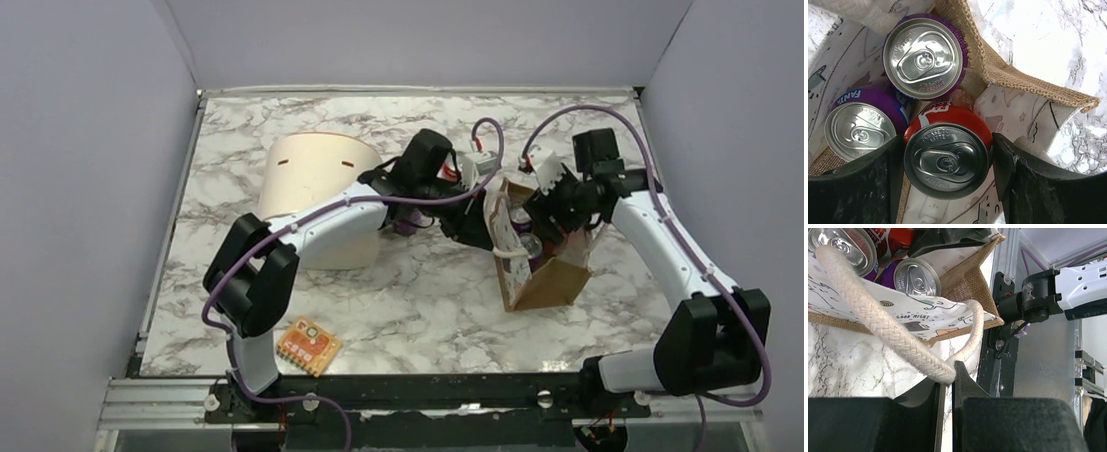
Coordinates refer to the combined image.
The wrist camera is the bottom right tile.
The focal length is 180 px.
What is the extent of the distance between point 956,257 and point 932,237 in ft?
0.470

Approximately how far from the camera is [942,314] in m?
0.181

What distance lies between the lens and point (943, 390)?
0.096 meters

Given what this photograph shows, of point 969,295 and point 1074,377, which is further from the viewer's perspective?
point 1074,377

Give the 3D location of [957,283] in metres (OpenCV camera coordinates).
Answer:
(-0.002, -0.074, 0.230)

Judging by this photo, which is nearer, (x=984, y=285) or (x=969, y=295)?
(x=984, y=285)

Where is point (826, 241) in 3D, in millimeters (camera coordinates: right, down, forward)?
(-104, -79, 142)

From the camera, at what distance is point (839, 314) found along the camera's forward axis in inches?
8.43

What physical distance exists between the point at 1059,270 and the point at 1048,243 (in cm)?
34.9

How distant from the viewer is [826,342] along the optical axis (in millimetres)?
229

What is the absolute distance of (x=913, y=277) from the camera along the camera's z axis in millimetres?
186

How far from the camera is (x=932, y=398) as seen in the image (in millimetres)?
76

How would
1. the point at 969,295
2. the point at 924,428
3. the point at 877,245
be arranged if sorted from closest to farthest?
the point at 924,428
the point at 877,245
the point at 969,295

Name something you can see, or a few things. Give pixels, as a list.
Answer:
- rope handle (878, 321)

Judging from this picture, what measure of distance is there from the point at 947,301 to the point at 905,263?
0.069 metres

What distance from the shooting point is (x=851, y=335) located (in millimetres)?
247

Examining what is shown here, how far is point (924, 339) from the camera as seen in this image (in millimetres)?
295

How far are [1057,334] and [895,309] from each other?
0.635 meters
